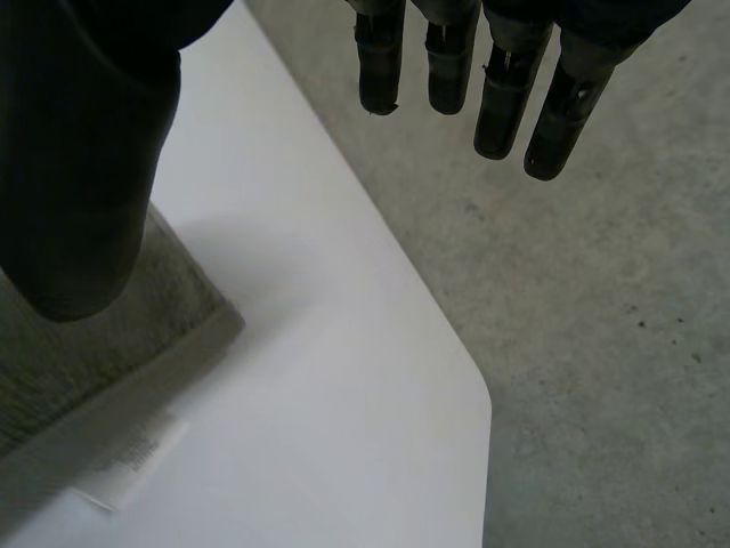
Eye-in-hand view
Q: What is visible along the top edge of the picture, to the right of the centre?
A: Black robotic fingers.
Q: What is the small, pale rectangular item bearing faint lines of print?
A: It is a white label attached to the grey fabric item.
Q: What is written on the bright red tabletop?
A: The tabletop is white, not red.
Q: Could you estimate how much farther the point at (x=253, y=483) is from the camera than the small white label at (x=131, y=461)? In centimetres, please. No need to be exact. Leave out the unit.
A: 4
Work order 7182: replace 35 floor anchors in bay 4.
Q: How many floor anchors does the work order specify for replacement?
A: 35 floor anchors.
